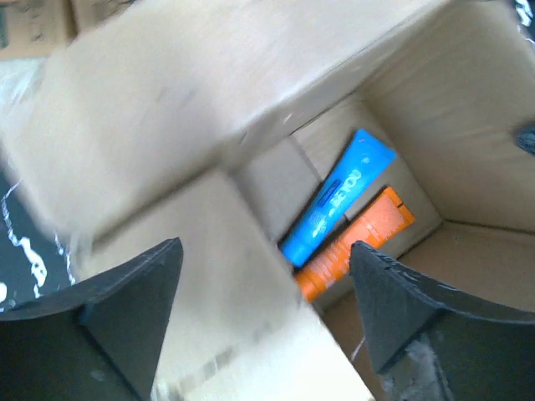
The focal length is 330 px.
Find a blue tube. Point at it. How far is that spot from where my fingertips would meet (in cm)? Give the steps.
Where the fingertips would meet: pixel (264, 245), depth ≈ 14.9 cm
Blue tube: pixel (366, 158), depth ≈ 32.6 cm
Forward = object depth - fingertip depth = 32.6 - 14.9 = 17.7 cm
Right of the fingertips ≈ 10.0 cm
Down from the fingertips ≈ -6.5 cm
Total distance = √(forward² + right² + down²) = √(17.7² + 10.0² + (-6.5)²) = 21.3 cm
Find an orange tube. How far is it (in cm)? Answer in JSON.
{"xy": [387, 216], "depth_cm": 33.2}
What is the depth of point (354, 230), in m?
0.329
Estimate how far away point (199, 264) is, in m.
0.167
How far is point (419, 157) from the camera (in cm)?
32.5
